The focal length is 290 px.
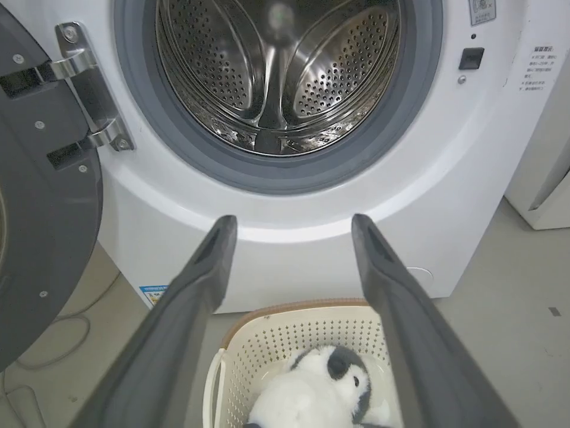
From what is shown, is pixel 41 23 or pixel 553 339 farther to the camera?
pixel 553 339

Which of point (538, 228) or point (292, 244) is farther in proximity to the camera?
point (538, 228)

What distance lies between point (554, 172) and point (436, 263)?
417 millimetres

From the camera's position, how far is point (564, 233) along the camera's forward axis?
69.2 centimetres

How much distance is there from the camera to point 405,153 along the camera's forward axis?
0.376m

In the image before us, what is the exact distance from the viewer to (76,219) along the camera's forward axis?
1.090 ft

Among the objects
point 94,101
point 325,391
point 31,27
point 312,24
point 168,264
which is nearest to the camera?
point 31,27

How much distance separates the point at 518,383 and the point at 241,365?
478 mm

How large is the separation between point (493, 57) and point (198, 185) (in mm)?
389

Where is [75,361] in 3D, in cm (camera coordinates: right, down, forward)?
(-42.3, 29.8, 59.6)

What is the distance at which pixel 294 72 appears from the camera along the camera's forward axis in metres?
0.661

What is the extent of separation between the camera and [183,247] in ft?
1.532

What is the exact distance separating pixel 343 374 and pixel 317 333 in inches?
3.42

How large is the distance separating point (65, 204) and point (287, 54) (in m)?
0.547

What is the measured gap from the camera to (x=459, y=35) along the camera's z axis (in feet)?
0.926

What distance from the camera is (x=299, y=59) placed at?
657 mm

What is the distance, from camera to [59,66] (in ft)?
0.891

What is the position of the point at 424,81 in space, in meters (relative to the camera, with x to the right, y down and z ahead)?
(0.155, -0.148, 0.312)

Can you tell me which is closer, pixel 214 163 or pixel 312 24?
pixel 214 163

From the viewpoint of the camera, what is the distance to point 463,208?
414 millimetres

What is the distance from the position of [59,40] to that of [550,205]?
944 millimetres

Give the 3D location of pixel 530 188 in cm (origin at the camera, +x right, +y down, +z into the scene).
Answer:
(62.2, -6.4, 69.2)

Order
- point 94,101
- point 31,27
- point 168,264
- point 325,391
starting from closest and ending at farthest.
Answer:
point 31,27, point 94,101, point 325,391, point 168,264
